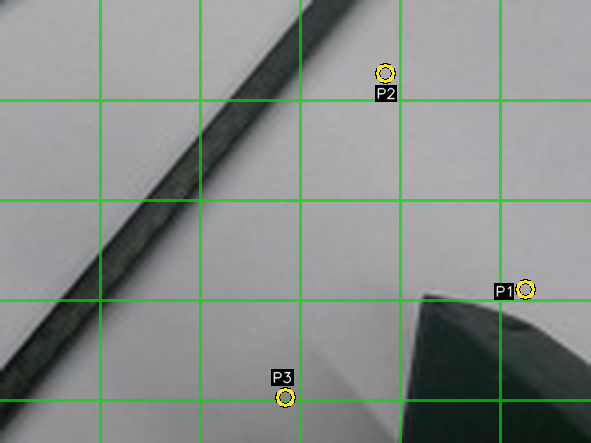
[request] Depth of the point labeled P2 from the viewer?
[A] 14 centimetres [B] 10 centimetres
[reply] [A] 14 centimetres
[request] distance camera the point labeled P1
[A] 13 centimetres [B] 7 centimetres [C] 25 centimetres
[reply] [A] 13 centimetres
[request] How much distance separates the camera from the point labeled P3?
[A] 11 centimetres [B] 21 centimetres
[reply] [A] 11 centimetres
